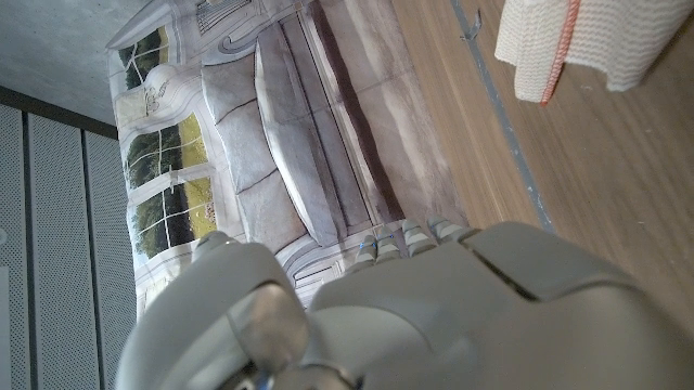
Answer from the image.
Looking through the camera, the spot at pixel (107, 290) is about 115.9cm away.
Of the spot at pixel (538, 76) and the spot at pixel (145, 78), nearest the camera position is the spot at pixel (538, 76).
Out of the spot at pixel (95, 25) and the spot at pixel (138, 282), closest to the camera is the spot at pixel (138, 282).
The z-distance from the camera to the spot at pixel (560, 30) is 15.1cm.
